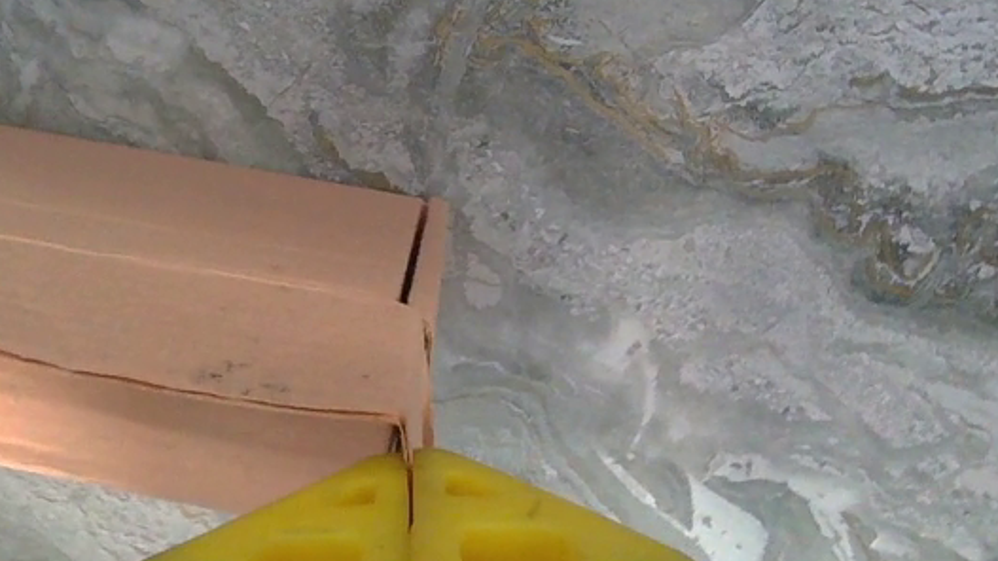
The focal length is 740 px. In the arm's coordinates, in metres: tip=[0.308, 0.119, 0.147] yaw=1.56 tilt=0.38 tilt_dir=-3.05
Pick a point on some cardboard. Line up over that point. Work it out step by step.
Cardboard: pixel (131, 343)
Where the gripper would land: (425, 298)
Gap right in the image: about -0.048 m
Gap up in the image: about 0.011 m (measured in the arm's xy plane; from this camera angle, the point appears below the landing spot)
Image right, in the arm's axes = (cos(yaw), sin(yaw)) = (cos(1.56), sin(1.56)) = (0.011, 1.000)
Image up, in the arm's axes = (-sin(yaw), cos(yaw)) = (-1.000, 0.011)
Move = gap right * image right + gap up * image up = -0.048 * (0.011, 1.000) + 0.011 * (-1.000, 0.011) = (-0.012, -0.048) m
Goal = tip + move = (0.308, 0.119) + (-0.012, -0.048) = (0.296, 0.071) m
Distance to move = sqrt((-0.012)^2 + (-0.048)^2) = 0.049 m
Lined up before moving (within 0.02 m)? 0.049 >= 0.02, so no
